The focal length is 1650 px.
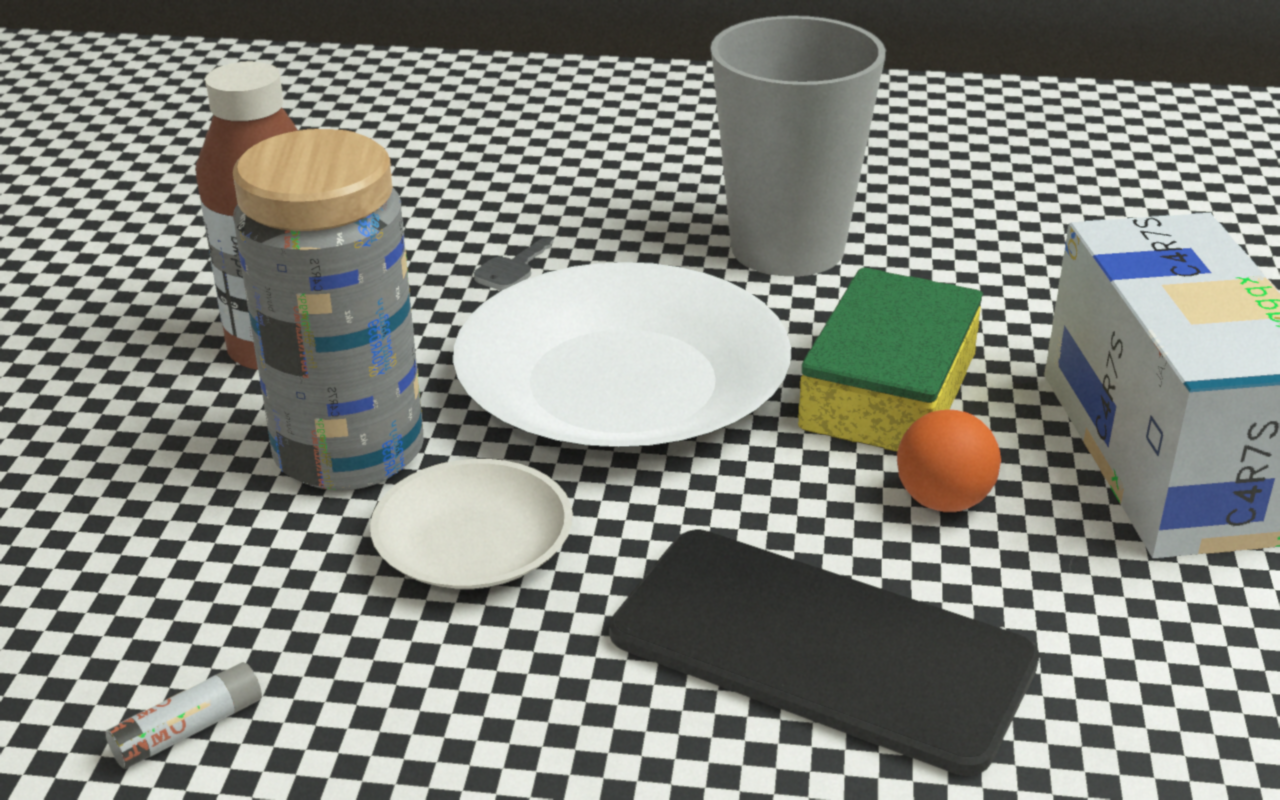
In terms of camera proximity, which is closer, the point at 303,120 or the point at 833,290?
the point at 833,290

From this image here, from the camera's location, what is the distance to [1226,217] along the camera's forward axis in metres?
0.847

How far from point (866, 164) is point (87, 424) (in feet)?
1.415

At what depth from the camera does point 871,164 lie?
35.37 inches

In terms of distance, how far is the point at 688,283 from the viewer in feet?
2.492

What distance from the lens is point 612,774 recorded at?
0.538 meters

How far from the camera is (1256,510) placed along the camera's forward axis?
0.617 metres

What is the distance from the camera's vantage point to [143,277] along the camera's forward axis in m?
0.803

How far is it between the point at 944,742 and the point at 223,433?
0.331m

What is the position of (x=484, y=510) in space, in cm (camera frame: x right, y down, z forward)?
(-6.1, 4.3, 64.5)

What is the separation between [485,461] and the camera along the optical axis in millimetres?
655

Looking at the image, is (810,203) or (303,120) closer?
(810,203)

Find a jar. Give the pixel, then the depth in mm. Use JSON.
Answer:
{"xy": [329, 306], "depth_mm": 608}

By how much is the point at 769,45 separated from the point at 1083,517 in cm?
28.8

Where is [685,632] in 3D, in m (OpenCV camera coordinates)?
(0.016, 0.082, 0.581)

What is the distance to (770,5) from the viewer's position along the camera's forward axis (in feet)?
3.456

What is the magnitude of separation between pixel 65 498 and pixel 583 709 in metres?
0.241

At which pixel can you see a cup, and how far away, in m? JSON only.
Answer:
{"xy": [793, 136], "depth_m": 0.748}

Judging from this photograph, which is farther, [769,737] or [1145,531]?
[1145,531]
